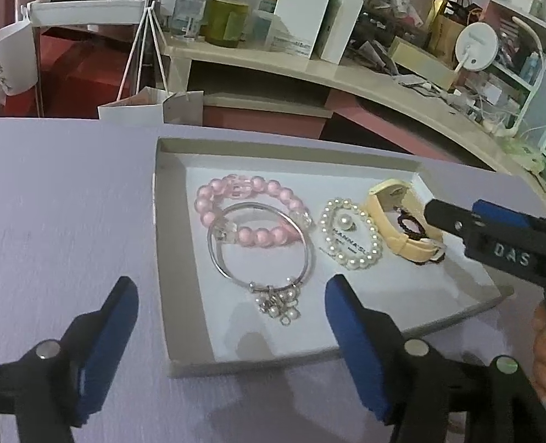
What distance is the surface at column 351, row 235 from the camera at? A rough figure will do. 11 inches.
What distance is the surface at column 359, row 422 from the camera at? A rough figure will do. 7 inches.
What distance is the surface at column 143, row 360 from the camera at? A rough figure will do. 6 inches.
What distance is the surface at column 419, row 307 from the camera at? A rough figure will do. 10 inches.
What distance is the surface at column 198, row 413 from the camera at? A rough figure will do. 6 inches.
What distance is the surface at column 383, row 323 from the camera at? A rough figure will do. 4 inches.
